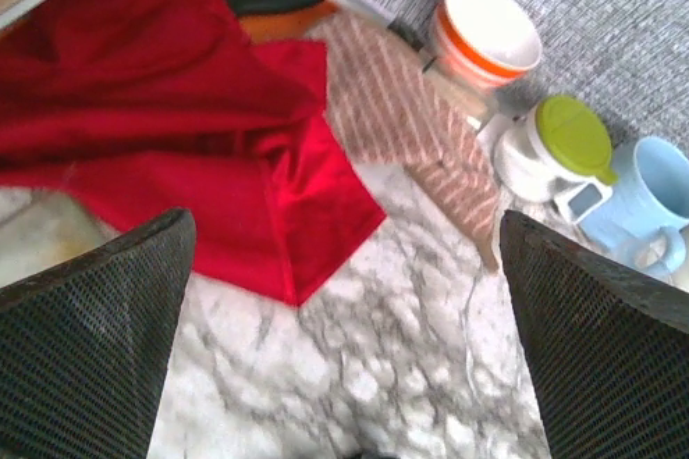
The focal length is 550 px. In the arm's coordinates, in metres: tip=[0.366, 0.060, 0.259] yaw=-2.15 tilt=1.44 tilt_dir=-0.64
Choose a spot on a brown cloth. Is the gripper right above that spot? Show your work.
Brown cloth: pixel (389, 117)
Where the gripper would land: (181, 373)
Error right in the picture: about 0.134 m
Error up in the picture: about 0.208 m
Picture right, in the arm's axes = (cos(yaw), sin(yaw)) = (cos(-2.15), sin(-2.15)) = (-0.547, -0.837)
Picture up, in the arm's axes = (-sin(yaw), cos(yaw)) = (0.837, -0.547)
Move = error right * picture right + error up * picture up = 0.134 * (-0.547, -0.837) + 0.208 * (0.837, -0.547) = (0.101, -0.226) m
Goal = tip + move = (0.366, 0.060) + (0.101, -0.226) = (0.467, -0.166) m
Distance to move = sqrt(0.101^2 + (-0.226)^2) = 0.248 m
Lined up (within 0.02 m)? 0.248 >= 0.02, so no
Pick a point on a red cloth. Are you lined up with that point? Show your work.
Red cloth: pixel (132, 100)
Where the gripper would land: (181, 373)
Error right in the picture: about -0.067 m
Error up in the picture: about 0.179 m
Picture right, in the arm's axes = (cos(yaw), sin(yaw)) = (cos(-2.15), sin(-2.15)) = (-0.547, -0.837)
Picture up, in the arm's axes = (-sin(yaw), cos(yaw)) = (0.837, -0.547)
Move = error right * picture right + error up * picture up = -0.067 * (-0.547, -0.837) + 0.179 * (0.837, -0.547) = (0.186, -0.042) m
Goal = tip + move = (0.366, 0.060) + (0.186, -0.042) = (0.552, 0.018) m
Distance to move = sqrt(0.186^2 + (-0.042)^2) = 0.191 m
Lined up (within 0.02 m)? 0.191 >= 0.02, so no
